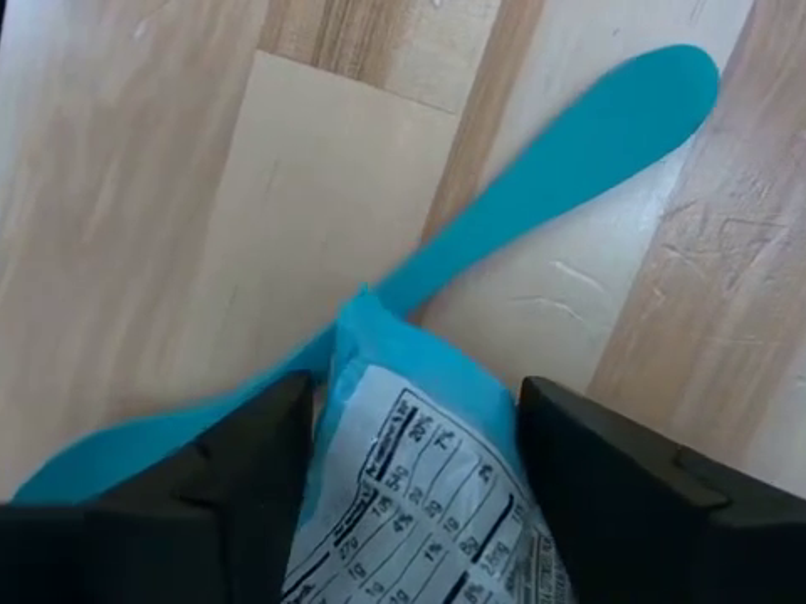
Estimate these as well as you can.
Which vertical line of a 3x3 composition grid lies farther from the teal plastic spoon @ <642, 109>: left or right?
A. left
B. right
A
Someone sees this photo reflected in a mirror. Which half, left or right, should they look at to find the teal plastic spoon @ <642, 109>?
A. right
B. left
B
